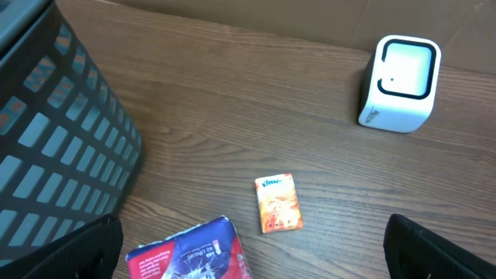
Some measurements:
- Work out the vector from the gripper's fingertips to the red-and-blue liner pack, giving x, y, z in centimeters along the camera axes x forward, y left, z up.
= [19.7, 5.6, -10.0]
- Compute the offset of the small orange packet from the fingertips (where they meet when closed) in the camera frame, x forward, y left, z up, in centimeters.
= [23.5, -4.4, -6.9]
